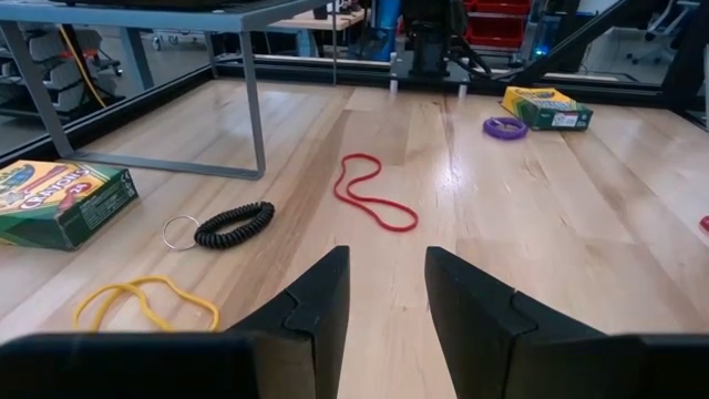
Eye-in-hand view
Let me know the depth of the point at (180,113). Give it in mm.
469 millimetres
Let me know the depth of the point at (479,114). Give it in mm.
488 millimetres
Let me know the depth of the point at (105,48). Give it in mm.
2931 millimetres
